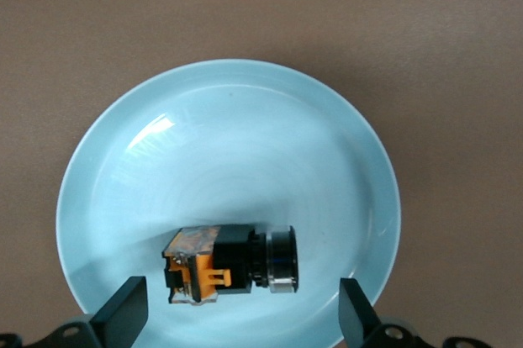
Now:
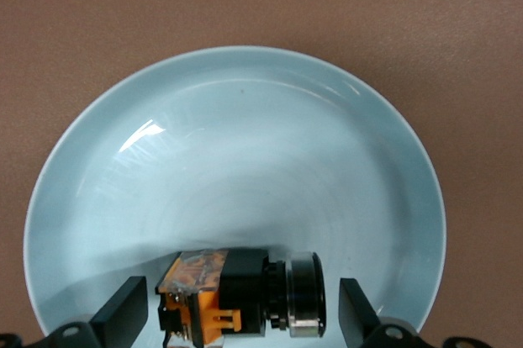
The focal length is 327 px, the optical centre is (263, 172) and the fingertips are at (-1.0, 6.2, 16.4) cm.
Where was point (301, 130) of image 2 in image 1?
[281, 127]
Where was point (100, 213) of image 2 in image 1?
[115, 197]
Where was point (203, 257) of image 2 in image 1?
[200, 231]
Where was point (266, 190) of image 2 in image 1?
[252, 176]
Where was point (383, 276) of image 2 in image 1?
[351, 248]
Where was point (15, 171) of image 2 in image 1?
[45, 162]
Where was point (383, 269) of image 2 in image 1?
[351, 242]
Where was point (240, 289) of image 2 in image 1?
[230, 254]
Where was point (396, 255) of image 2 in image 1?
[362, 231]
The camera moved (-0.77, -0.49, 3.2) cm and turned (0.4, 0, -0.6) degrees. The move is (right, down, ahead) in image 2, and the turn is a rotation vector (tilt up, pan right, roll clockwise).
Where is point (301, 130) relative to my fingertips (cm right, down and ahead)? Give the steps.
In image 1: (281, 127)
Lens distortion: small
Without the rotation = (281, 127) rotated by (-0.4, 0, 0.6) degrees = (281, 130)
Disparity in x = 281 - 301 = -20 px
Pixels from centre = 281 - 263 = 18 px
Depth = (focal length * move right - pixels from centre * move ahead) / disparity = (327 * (-0.77) - 18 * 3.2) / (-20) = (-251.79 - 57.6) / (-20) = -309.39 / (-20) = 15.5 cm
Right of the camera = (x - centre x) * depth / focal length = (301 - 263) * 15.5 / 327 = 1.8 cm
Down from the camera = (y - centre y) * depth / focal length = (130 - 172) * 15.5 / 327 = -2.0 cm
From the fingertips = (right, down, depth) - fingertips = (1.8, -2.0, 15.5) - (-1.0, 6.2, 16.4) = (2.8, -8.2, -0.9) cm
Between the fingers? no
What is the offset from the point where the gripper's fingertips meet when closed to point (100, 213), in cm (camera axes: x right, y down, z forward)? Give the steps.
In image 1: (115, 197)
Lens distortion: small
Without the rotation = (115, 197) rotated by (-0.4, 0, 0.6) degrees = (115, 198)
Disparity in x = 115 - 100 = 15 px
Pixels from centre = 115 - 263 = -148 px
Depth = (focal length * move right - pixels from centre * move ahead) / disparity = (327 * (-0.77) - (-148) * 3.2) / 15 = (-251.79 - (-473.6)) / 15 = 221.81 / 15 = 14.8 cm
Right of the camera = (x - centre x) * depth / focal length = (100 - 263) * 14.8 / 327 = -7.4 cm
Down from the camera = (y - centre y) * depth / focal length = (213 - 172) * 14.8 / 327 = 1.9 cm
From the fingertips = (right, down, depth) - fingertips = (-7.4, 1.9, 14.8) - (-1.0, 6.2, 16.4) = (-6.4, -4.3, -1.6) cm
Between the fingers? no
